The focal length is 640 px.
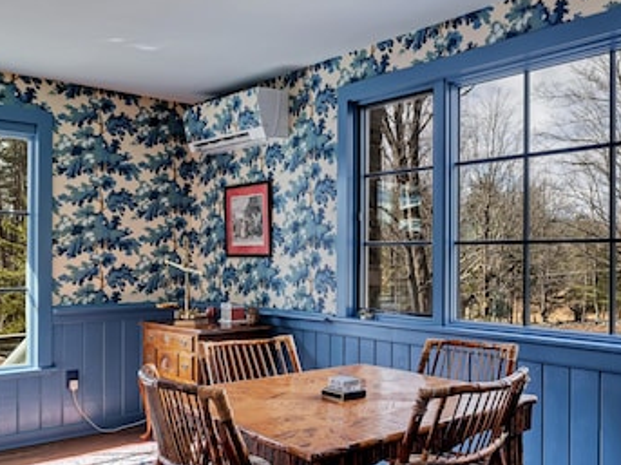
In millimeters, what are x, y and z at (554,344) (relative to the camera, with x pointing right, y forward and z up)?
(1066, 2660, -489)

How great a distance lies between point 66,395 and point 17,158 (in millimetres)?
1695

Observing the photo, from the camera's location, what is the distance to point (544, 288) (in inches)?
113

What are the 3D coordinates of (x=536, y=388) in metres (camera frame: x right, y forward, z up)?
(1.02, 2.74, -0.70)

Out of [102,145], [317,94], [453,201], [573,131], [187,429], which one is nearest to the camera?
[187,429]

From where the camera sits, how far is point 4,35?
379cm

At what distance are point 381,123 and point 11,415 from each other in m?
3.10

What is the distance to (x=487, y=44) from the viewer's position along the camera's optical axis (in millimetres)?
3066

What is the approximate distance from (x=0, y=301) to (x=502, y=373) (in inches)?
145

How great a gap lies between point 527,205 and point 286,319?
1963mm

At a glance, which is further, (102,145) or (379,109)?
(102,145)

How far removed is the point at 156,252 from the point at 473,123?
114 inches

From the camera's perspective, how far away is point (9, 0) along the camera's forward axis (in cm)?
327

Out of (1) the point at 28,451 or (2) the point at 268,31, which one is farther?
(1) the point at 28,451

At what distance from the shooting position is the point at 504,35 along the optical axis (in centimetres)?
300

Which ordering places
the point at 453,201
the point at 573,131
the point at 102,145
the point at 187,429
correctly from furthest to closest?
the point at 102,145
the point at 453,201
the point at 573,131
the point at 187,429

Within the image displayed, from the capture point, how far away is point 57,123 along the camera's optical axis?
4.75m

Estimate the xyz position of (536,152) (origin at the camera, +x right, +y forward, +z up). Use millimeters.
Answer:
(1070, 2924, 377)

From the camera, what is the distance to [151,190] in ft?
17.0

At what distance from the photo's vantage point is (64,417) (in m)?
4.69

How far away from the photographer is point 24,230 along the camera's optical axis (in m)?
4.79

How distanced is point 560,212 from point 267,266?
2321 mm

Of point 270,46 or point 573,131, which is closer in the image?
point 573,131
